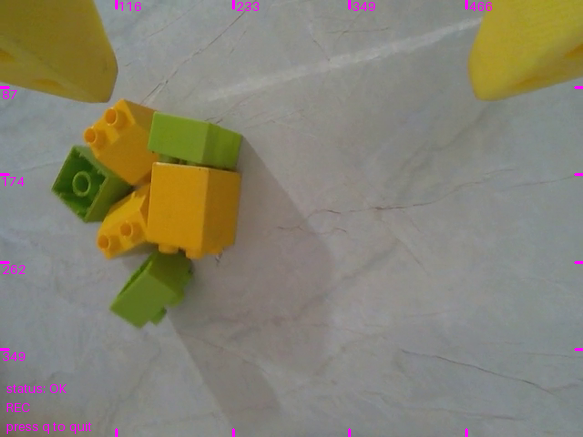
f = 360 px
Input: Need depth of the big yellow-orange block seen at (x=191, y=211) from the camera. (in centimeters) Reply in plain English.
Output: Approximately 16.3 cm.
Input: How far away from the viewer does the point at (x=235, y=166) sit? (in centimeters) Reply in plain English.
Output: The point at (x=235, y=166) sits about 18.8 cm away.
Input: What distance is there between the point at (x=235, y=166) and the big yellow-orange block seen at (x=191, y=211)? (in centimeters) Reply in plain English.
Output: roughly 3.8 cm
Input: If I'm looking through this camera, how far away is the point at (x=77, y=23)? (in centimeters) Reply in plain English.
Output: That's 7.9 cm.
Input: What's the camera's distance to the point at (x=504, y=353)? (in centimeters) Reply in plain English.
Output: It's 15.2 cm away.
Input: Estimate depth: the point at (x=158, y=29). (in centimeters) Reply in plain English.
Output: I'd say 20.3 cm.
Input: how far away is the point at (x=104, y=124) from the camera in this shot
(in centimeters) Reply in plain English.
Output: I'd estimate 18.1 cm.
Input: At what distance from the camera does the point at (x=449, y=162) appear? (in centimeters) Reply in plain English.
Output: About 15.6 cm.
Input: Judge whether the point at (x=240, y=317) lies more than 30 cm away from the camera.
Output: no
